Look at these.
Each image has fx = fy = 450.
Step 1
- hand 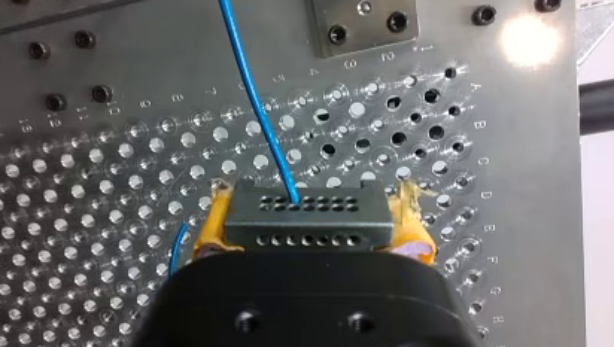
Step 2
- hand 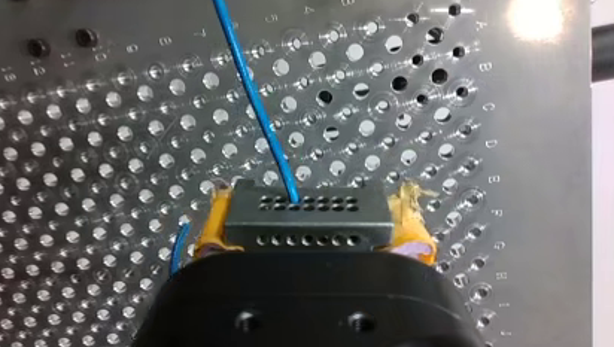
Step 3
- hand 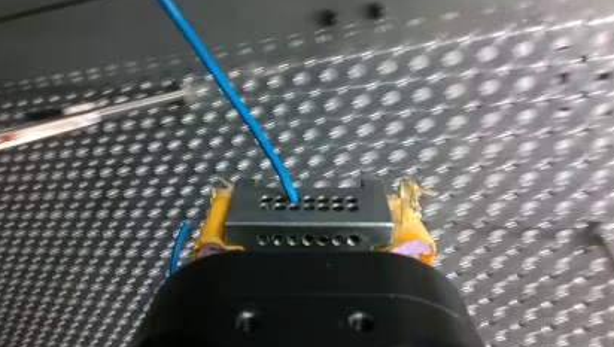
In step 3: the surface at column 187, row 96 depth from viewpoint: 35.0 cm
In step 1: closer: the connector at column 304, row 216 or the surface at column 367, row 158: the connector at column 304, row 216
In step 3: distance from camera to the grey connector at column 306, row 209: 12.0 cm
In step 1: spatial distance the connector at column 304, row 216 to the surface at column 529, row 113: 17.5 cm
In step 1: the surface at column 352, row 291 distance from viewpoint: 7.9 cm
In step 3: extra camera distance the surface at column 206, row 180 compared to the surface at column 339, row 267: 28.8 cm
